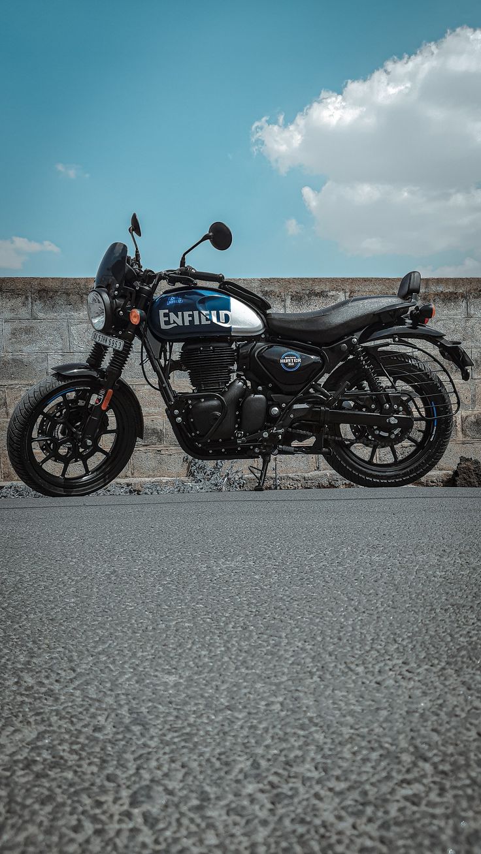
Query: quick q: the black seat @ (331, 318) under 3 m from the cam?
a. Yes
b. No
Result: b.
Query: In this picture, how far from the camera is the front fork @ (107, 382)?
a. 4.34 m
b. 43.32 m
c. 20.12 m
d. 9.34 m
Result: a.
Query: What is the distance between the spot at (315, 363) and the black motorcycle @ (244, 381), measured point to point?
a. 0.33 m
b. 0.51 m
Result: a.
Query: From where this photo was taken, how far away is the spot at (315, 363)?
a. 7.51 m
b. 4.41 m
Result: b.
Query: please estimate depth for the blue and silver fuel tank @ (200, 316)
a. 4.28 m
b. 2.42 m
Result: a.
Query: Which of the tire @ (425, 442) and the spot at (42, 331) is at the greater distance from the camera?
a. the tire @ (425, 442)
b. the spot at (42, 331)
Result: b.
